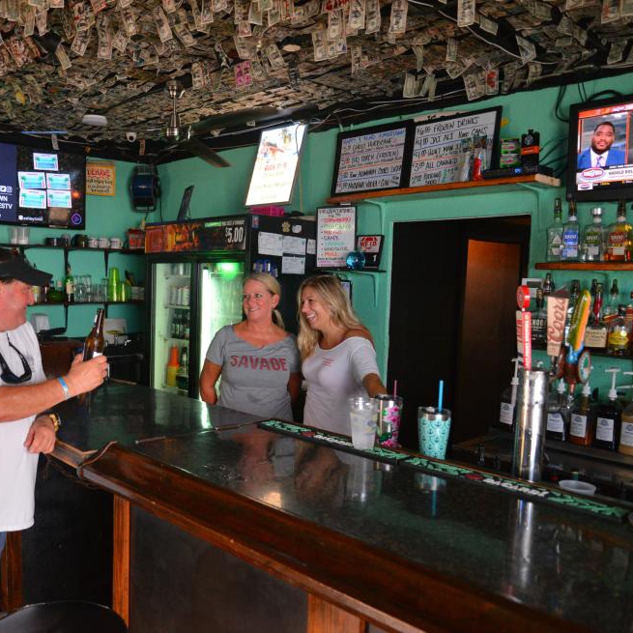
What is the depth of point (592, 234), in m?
3.41
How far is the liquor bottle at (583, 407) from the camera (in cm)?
325.8
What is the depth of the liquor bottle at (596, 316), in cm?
330.9
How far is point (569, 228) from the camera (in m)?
3.50
